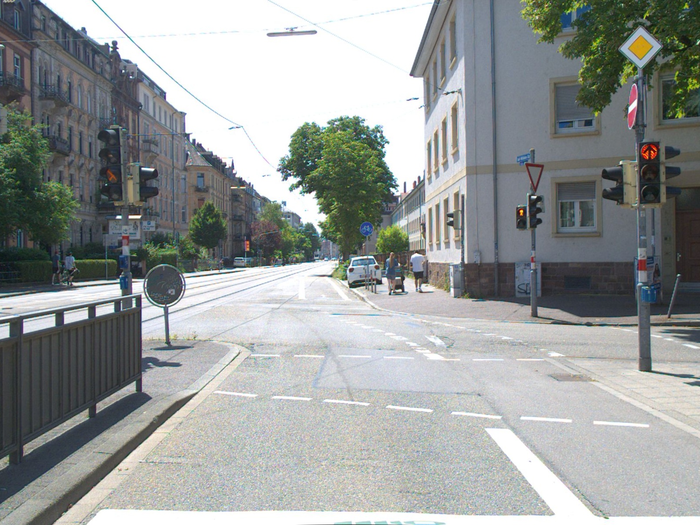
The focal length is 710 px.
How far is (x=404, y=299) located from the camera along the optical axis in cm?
2486

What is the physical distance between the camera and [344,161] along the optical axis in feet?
170

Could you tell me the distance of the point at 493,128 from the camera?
2294 cm

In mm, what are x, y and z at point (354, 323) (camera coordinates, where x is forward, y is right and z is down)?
(16095, 109, 1334)

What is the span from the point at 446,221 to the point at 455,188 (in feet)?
10.7

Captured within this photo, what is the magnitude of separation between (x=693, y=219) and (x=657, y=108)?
3.41 m

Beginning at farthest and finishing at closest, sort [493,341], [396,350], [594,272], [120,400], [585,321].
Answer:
[594,272], [585,321], [493,341], [396,350], [120,400]

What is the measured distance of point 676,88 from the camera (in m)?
16.9

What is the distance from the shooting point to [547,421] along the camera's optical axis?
680 cm

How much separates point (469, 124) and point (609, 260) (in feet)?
19.9

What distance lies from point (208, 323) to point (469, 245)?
33.5 feet

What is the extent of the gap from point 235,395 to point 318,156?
177 ft

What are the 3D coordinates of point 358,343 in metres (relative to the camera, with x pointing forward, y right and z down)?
(12.75, 0.16, 1.39)

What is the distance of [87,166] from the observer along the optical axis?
60573 mm

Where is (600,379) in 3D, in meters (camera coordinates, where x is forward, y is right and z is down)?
(9.20, 3.26, 1.46)

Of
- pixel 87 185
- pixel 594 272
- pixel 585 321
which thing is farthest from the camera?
pixel 87 185

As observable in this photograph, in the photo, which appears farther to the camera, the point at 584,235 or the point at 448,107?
the point at 448,107

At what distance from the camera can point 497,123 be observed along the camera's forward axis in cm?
2293

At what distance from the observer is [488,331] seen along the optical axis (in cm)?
1458

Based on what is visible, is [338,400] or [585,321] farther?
[585,321]

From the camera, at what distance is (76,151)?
5841 centimetres

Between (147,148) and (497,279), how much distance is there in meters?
61.4

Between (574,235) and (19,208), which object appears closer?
(574,235)
